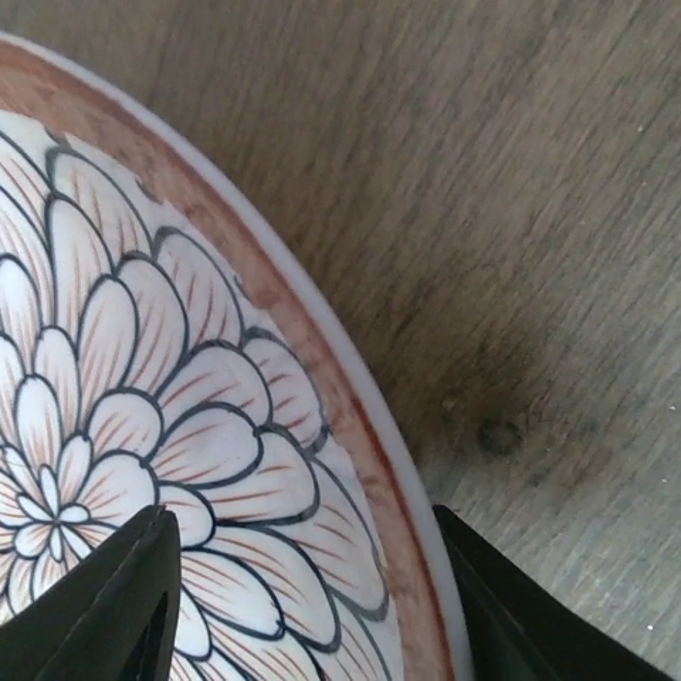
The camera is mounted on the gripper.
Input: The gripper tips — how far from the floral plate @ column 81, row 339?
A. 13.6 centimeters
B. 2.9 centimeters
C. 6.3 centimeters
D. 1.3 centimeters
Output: C
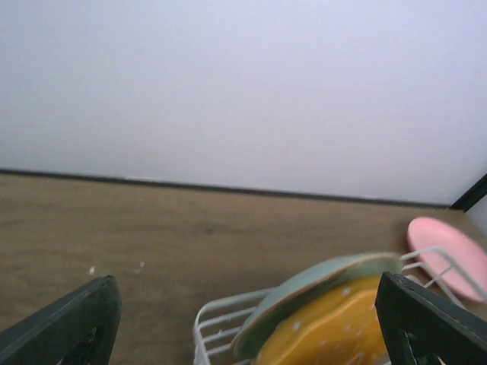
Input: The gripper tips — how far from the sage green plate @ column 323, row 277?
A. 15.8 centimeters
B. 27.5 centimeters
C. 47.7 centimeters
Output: A
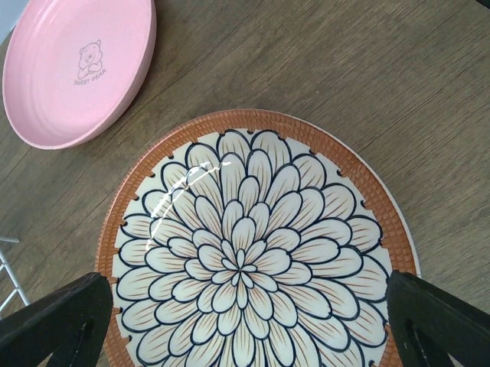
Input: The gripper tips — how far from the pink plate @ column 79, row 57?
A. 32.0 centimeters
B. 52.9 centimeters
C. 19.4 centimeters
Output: A
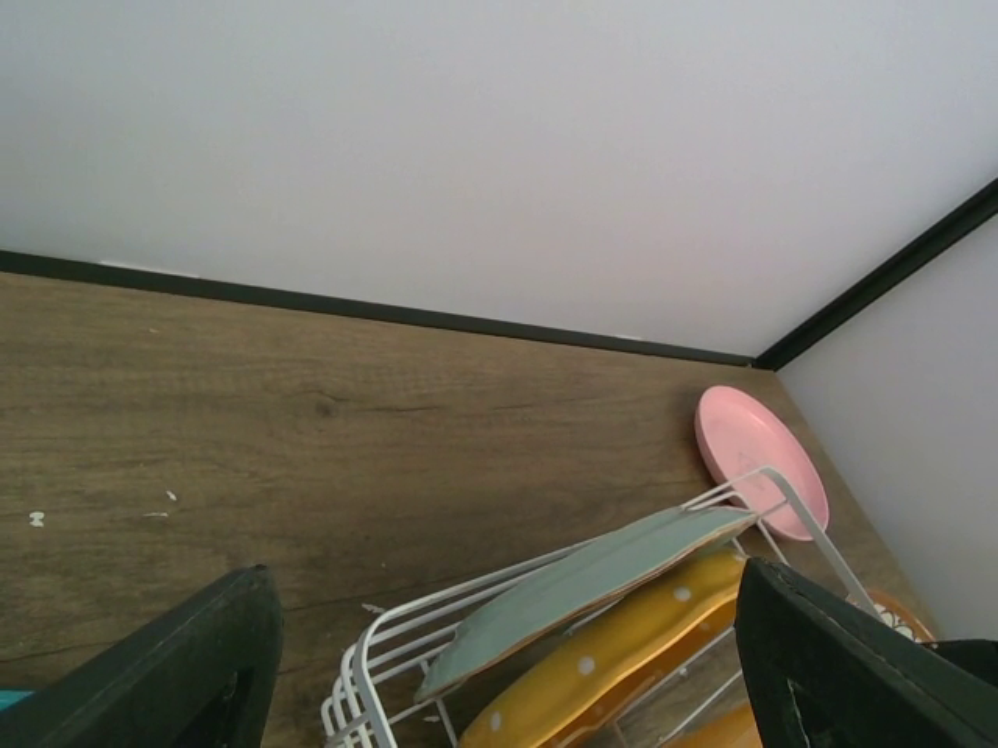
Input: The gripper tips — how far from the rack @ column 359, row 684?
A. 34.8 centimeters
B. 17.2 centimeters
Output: B
